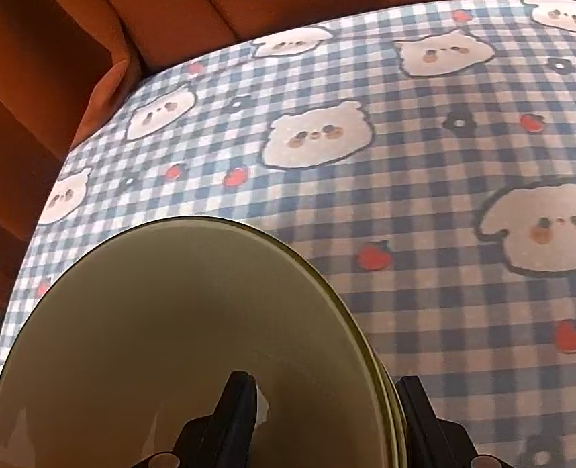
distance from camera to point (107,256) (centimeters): 11.6
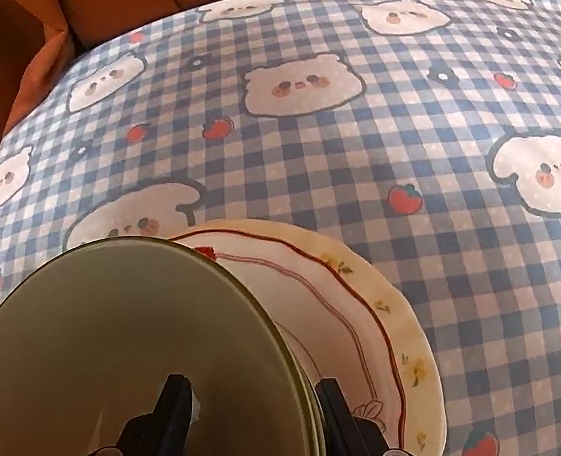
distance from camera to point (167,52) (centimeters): 36.6
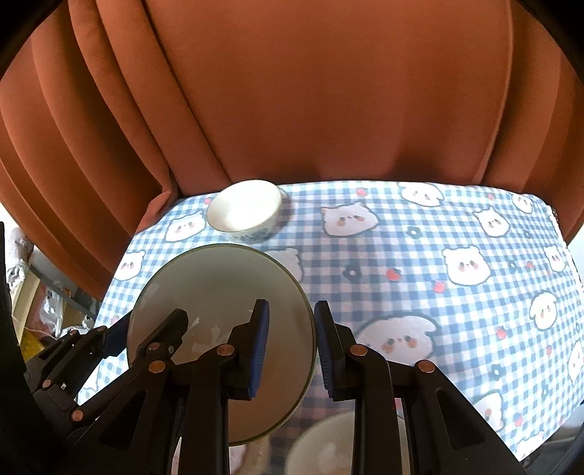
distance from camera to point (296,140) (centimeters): 38.4
